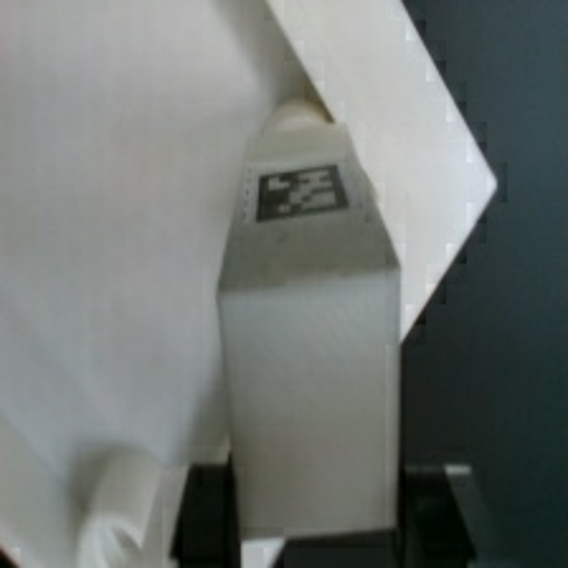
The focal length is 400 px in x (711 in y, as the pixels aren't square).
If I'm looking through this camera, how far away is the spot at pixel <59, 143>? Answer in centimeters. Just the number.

15.5

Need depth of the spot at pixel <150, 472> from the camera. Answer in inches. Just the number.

7.1

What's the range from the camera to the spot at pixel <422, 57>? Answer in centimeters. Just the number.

12.0

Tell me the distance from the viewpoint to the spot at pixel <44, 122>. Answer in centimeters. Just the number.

15.4

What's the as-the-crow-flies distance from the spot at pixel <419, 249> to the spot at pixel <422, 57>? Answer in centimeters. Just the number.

3.4

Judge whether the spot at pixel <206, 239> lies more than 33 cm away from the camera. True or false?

false

